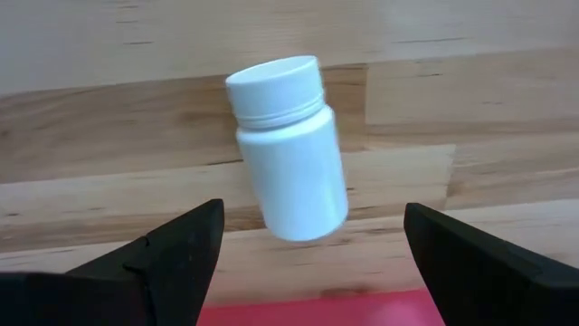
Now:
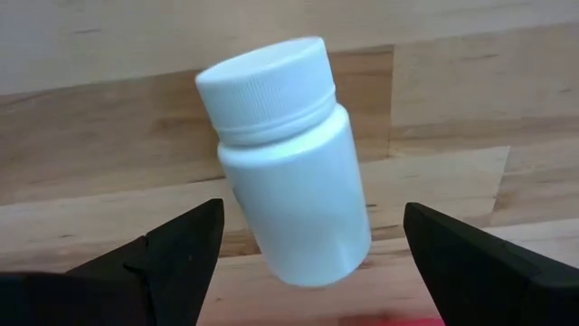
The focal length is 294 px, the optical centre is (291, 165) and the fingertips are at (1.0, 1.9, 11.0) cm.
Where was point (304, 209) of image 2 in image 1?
[298, 178]
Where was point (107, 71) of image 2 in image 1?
[150, 73]
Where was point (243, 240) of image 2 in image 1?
[245, 216]
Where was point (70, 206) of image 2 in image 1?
[103, 181]
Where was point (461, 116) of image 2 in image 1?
[418, 118]
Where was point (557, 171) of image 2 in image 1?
[493, 165]
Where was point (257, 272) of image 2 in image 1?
[255, 246]
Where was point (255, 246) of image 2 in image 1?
[254, 222]
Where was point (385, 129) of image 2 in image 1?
[361, 126]
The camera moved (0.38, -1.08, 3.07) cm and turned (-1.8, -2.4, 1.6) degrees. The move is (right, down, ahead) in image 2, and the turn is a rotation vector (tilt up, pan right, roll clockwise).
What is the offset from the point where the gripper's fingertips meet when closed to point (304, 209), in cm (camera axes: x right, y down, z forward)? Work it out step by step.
In image 1: (298, 178)
Lens distortion: small
With the camera's turn undone = (298, 178) rotated by (1.8, 2.4, -1.6) degrees = (311, 168)
Parallax in y = 168 - 209 = -41 px
Pixels from centre = 168 - 165 = 3 px
Depth = (focal length × move down - pixels from centre × move ahead) / parallax = (294 × (-1.08) - 3 × 3.07) / (-41) = (-317.52 - 9.21) / (-41) = -326.73 / (-41) = 8.0 cm
Right of the camera = (x - centre x) × depth / focal length = (304 - 291) × 8.0 / 294 = 0.4 cm
Down from the camera = (y - centre y) × depth / focal length = (209 - 165) × 8.0 / 294 = 1.2 cm
From the fingertips = (right, down, depth) - fingertips = (0.4, 1.2, 8.0) - (1.0, 1.9, 11.0) = (-0.6, -0.7, -3.0) cm
Would the fingertips close on that exact spot? maybe
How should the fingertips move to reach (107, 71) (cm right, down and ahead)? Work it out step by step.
In image 1: (150, 73)
Lens distortion: small
With the camera's turn undone = (150, 73) rotated by (1.8, 2.4, -1.6) degrees = (161, 68)
Parallax in x = 161 - 107 = 54 px
Pixels from centre = 161 - 291 = -130 px
Depth = (focal length × move right - pixels from centre × move ahead) / parallax = (294 × 0.38 - (-130) × 3.07) / 54 = (111.72 - (-399.1)) / 54 = 510.82 / 54 = 9.5 cm
Right of the camera = (x - centre x) × depth / focal length = (107 - 291) × 9.5 / 294 = -5.9 cm
Down from the camera = (y - centre y) × depth / focal length = (71 - 165) × 9.5 / 294 = -3.0 cm
From the fingertips = (right, down, depth) - fingertips = (-5.9, -3.0, 9.5) - (1.0, 1.9, 11.0) = (-6.9, -4.9, -1.5) cm
Would the fingertips close on that exact spot? no
